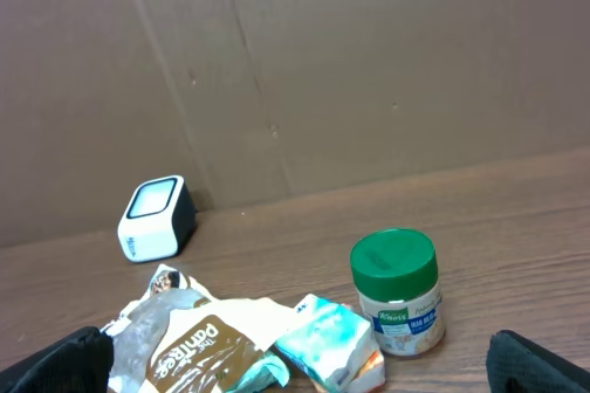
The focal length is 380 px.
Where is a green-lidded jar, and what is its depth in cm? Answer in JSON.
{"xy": [392, 259], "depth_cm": 28.2}
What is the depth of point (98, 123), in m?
0.66
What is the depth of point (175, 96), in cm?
60.7
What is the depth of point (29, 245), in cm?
78.3
